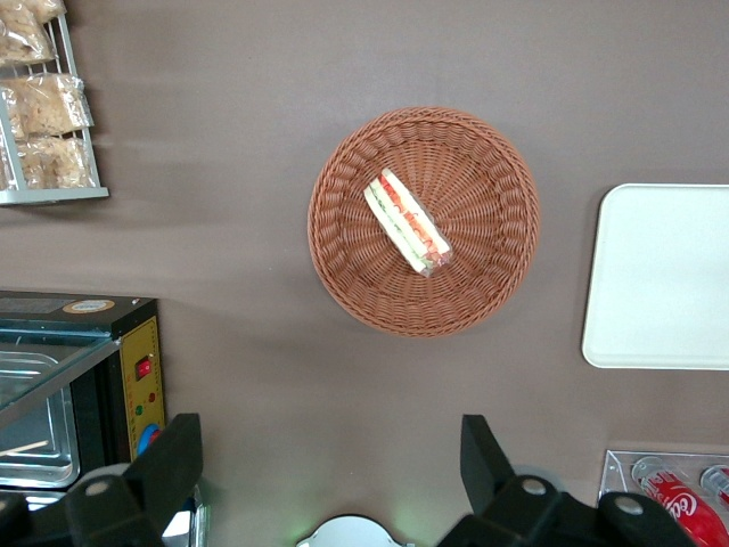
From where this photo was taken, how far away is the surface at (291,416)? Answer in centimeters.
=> 69.3 centimetres
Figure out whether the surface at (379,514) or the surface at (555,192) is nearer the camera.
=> The surface at (555,192)
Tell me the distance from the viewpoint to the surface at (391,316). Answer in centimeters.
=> 61.0 centimetres
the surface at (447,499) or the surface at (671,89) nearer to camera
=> The surface at (671,89)
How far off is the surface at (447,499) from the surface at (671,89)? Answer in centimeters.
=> 67.5 centimetres
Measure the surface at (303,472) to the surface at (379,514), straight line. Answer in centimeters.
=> 14.7 centimetres
